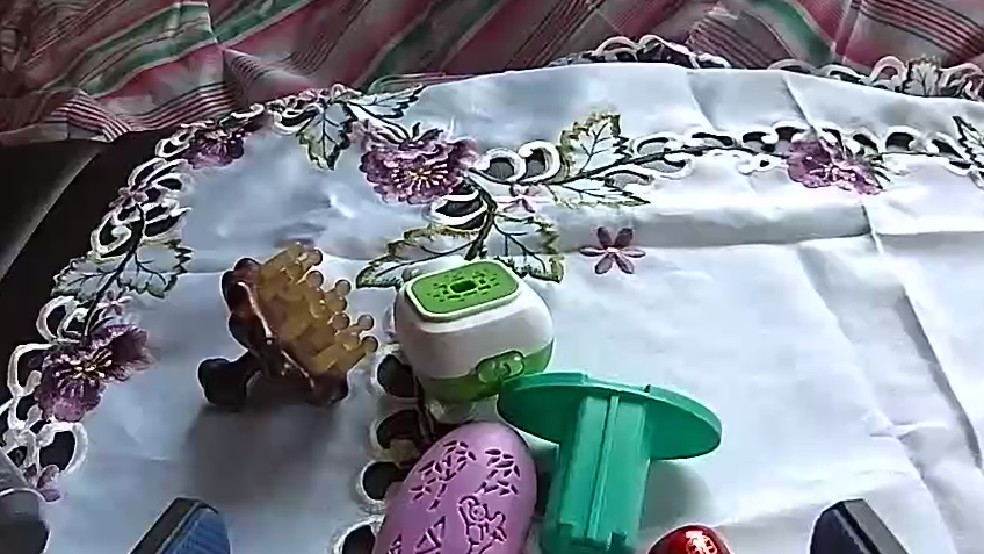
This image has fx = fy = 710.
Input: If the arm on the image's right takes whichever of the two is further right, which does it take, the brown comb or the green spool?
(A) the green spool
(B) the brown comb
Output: A
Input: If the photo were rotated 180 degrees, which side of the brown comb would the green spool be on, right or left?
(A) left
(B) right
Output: A
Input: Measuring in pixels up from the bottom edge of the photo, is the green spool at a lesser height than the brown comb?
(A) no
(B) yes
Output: B
